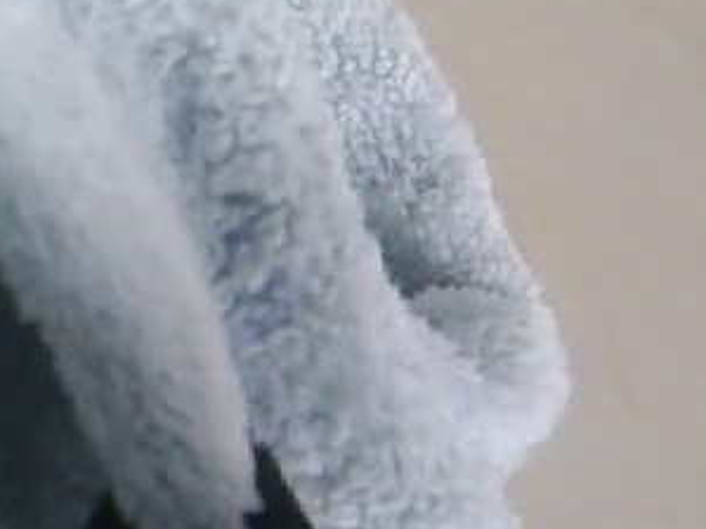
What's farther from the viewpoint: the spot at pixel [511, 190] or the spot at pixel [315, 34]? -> The spot at pixel [511, 190] is further away.
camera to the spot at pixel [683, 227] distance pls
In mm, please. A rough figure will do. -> Close to 199 mm.
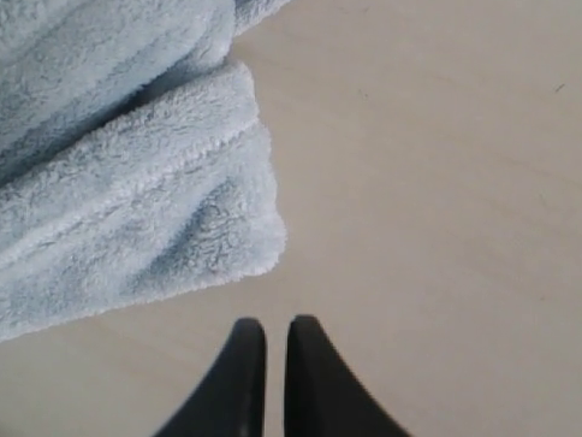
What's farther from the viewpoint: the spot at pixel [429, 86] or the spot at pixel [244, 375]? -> The spot at pixel [429, 86] is further away.
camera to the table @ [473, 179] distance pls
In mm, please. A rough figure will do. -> Close to 213 mm.
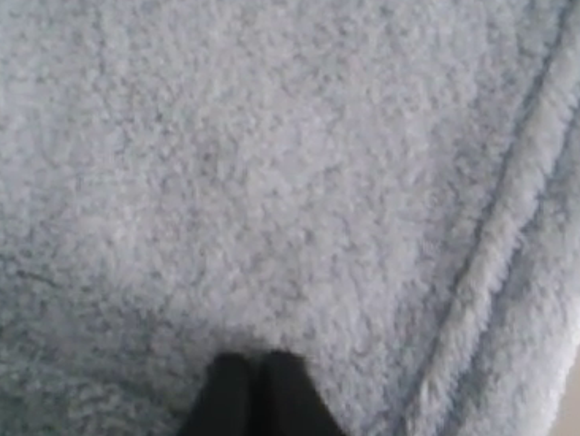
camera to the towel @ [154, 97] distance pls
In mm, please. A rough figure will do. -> Close to 114 mm.
